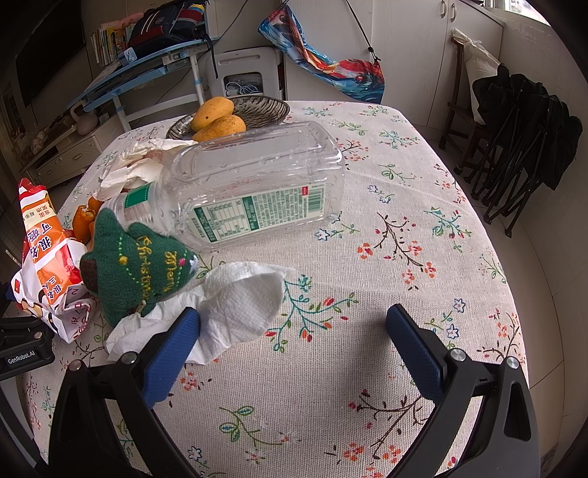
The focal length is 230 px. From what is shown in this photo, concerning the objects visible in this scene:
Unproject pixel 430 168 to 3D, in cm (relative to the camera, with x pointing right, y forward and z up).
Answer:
(13.6, 18.4, 7.8)

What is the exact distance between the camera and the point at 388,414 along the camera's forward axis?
3.15 inches

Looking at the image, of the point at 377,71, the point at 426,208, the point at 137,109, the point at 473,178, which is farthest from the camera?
the point at 137,109

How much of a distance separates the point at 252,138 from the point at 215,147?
0.02 meters

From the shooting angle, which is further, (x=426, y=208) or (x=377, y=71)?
(x=377, y=71)

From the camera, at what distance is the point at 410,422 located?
7.5cm

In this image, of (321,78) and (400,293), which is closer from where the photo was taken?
(400,293)

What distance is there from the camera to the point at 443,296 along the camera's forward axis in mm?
113

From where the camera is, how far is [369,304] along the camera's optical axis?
117 millimetres

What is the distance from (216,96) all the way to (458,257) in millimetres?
1230

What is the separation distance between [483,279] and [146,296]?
0.682 ft

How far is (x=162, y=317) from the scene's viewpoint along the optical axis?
0.10 metres

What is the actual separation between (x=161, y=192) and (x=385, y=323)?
0.479ft

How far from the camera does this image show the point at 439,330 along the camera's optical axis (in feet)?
0.33

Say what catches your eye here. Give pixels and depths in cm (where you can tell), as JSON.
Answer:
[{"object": "patterned dish", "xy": [265, 109], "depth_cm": 26.4}, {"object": "green ornament", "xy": [135, 268], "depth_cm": 9.3}, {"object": "white paper towel", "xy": [239, 305], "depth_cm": 9.8}, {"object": "bottle", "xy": [254, 183], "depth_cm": 11.5}, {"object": "snack bag", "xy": [48, 265]}]

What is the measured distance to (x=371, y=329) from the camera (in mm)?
109

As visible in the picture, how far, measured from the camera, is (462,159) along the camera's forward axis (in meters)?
0.82

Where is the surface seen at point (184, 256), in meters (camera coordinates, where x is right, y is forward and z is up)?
(-0.059, 0.113, -0.005)
